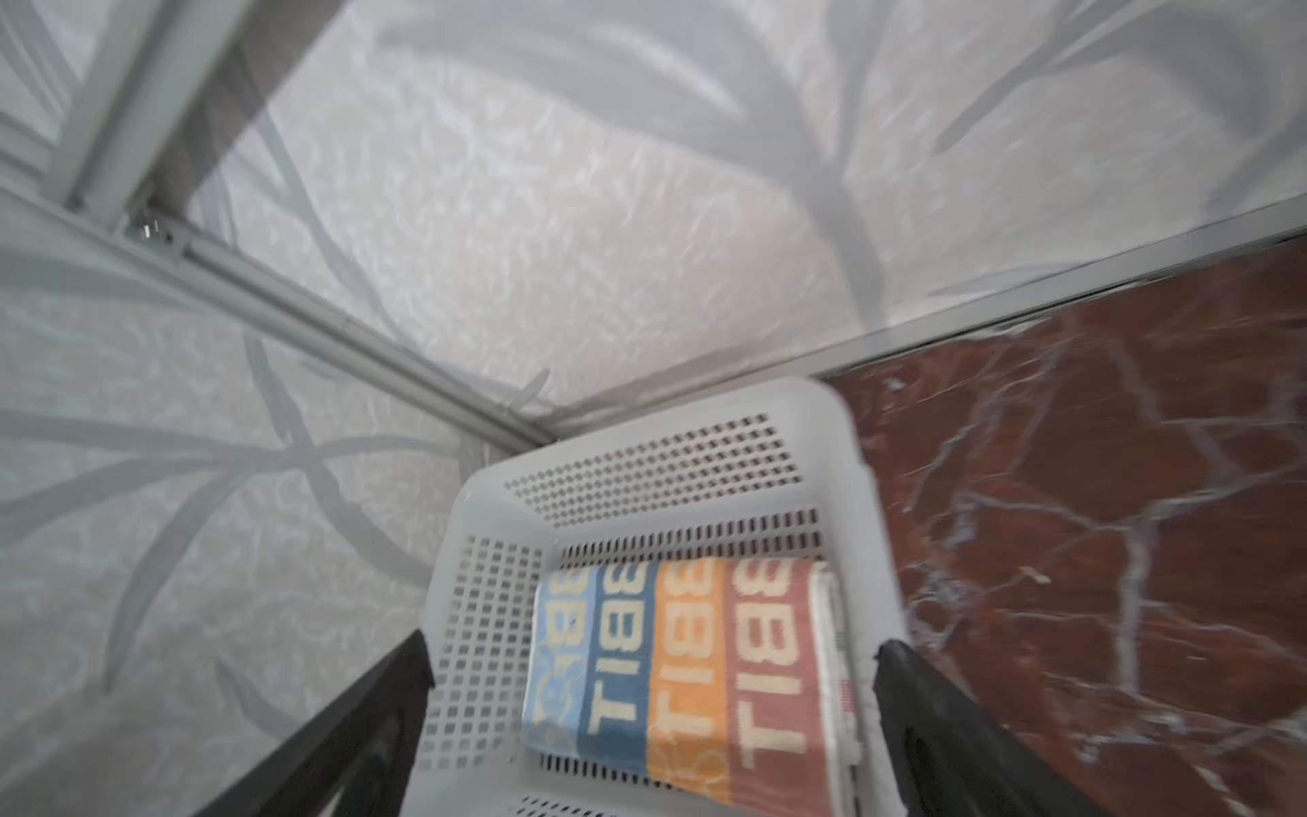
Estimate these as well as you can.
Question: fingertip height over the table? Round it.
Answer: 26 centimetres.

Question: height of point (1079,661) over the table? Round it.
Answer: 0 centimetres.

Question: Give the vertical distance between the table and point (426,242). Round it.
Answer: 25 centimetres.

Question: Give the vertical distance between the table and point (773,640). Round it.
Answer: 3 centimetres.

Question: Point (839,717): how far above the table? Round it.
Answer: 2 centimetres.

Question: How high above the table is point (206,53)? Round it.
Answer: 37 centimetres.

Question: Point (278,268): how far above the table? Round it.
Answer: 30 centimetres.

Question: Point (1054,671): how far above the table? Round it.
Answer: 0 centimetres.

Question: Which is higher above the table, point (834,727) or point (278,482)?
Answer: Point (278,482).

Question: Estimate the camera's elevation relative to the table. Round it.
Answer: 35 centimetres.

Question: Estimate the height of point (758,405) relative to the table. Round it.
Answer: 10 centimetres.

